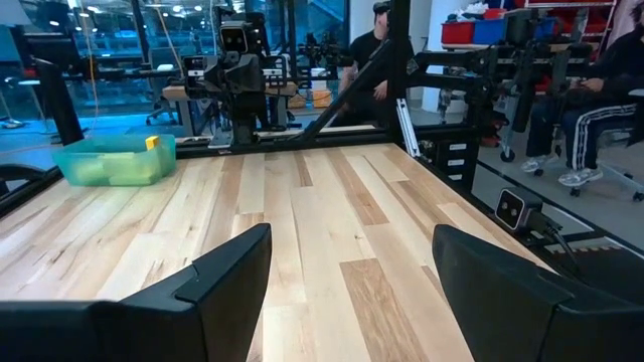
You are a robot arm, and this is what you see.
### Find the distance between the spot at (363, 194) and the camera. (Unit: m)
0.470

### Can you tell me which is farther away, the spot at (483, 247) or the spot at (339, 143)?
spot at (339, 143)

### Which one's nearer, the spot at (360, 341) or the spot at (364, 198)?
spot at (360, 341)

### Find the depth of the spot at (266, 339). (Unit: m)
0.266

